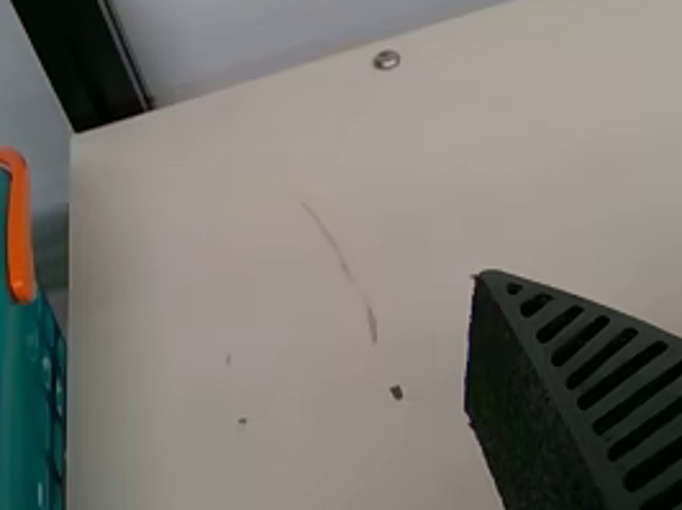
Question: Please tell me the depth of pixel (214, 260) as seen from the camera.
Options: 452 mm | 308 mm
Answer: 452 mm

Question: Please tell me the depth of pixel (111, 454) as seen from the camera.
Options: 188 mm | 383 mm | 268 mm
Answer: 383 mm

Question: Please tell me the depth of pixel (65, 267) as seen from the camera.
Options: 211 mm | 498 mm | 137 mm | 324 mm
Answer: 498 mm

